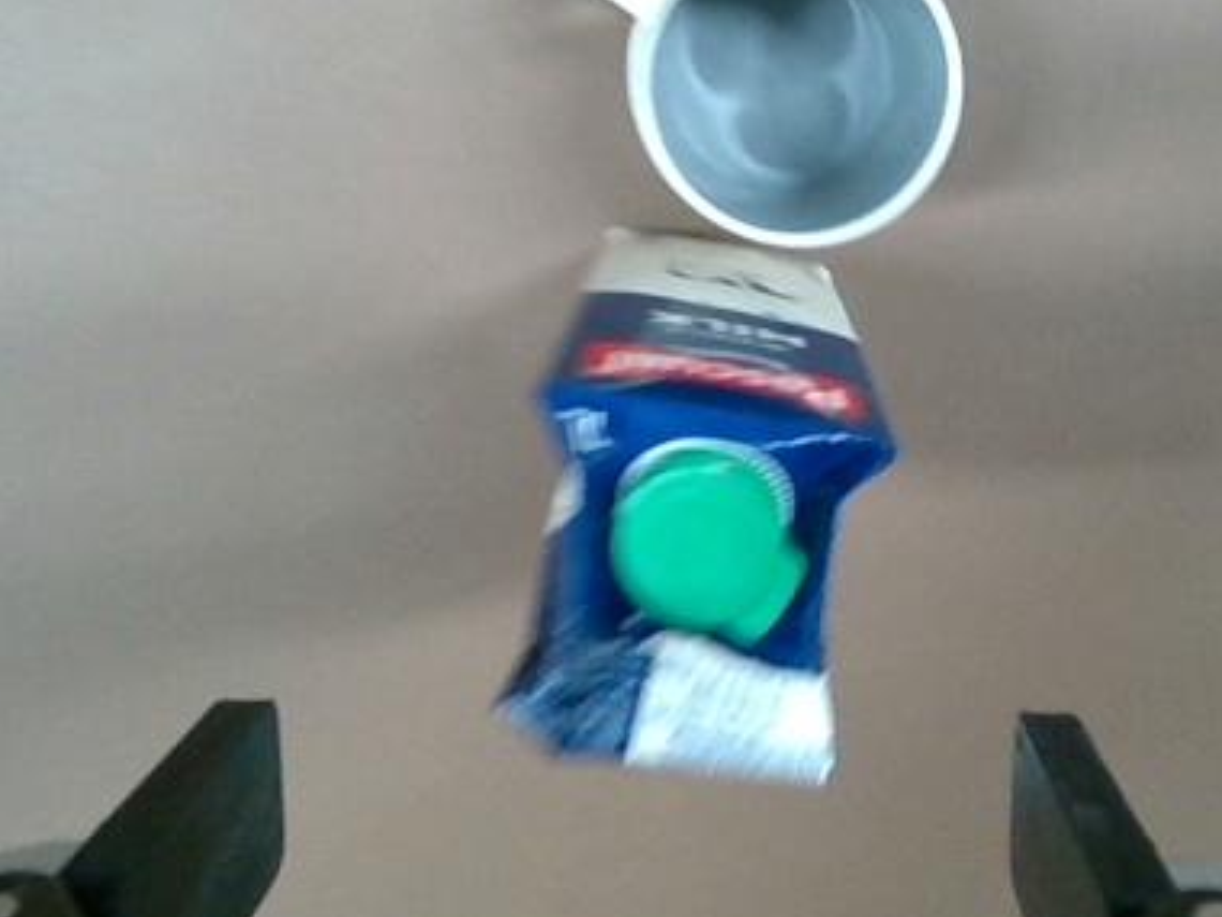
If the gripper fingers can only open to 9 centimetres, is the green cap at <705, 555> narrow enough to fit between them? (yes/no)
Yes

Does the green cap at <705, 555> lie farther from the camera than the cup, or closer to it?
Closer

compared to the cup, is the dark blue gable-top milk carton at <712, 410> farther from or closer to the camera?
Closer

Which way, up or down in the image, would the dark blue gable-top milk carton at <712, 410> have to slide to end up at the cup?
Up

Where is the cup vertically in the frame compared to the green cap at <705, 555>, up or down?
Up

